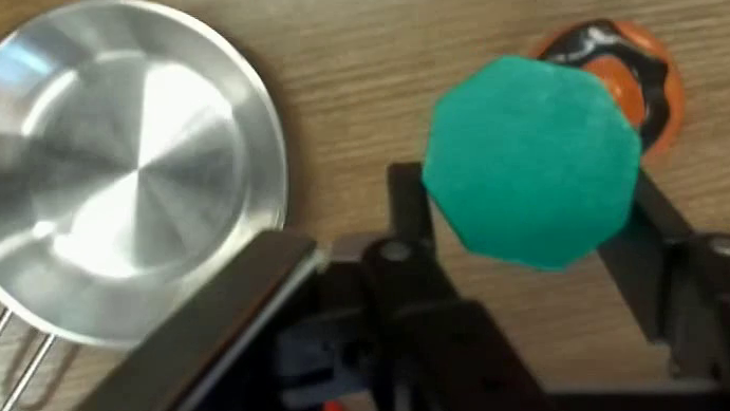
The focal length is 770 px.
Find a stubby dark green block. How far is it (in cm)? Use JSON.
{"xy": [532, 152], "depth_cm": 14.6}
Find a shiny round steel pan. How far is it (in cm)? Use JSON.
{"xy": [119, 173], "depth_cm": 32.3}
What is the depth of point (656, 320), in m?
0.14
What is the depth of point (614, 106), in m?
0.15
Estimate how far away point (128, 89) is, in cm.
31.8
